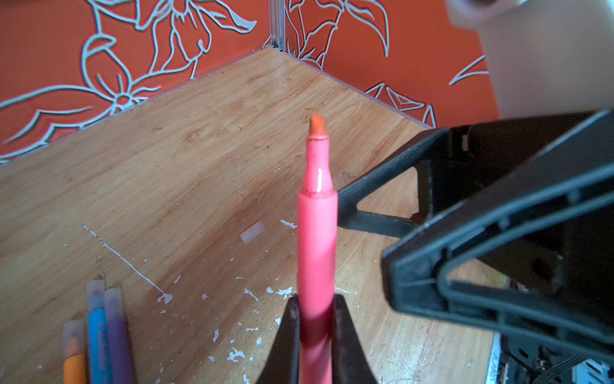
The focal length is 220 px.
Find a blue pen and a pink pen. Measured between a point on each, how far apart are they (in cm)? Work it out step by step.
Blue pen: pixel (97, 322), depth ≈ 23.5 cm
Pink pen: pixel (316, 205), depth ≈ 7.3 cm
Offset in the image plane ≈ 27.1 cm
Depth offset = 23.5 − 7.3 = 16.2 cm
Total distance = √(offset in the image plane² + depth offset²) = √(27.1² + 16.2²) = 31.6 cm
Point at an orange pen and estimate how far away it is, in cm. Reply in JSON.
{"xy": [73, 333], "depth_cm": 23.1}
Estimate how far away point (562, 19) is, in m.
0.073
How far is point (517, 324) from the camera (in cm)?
6.1
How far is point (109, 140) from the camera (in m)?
0.395
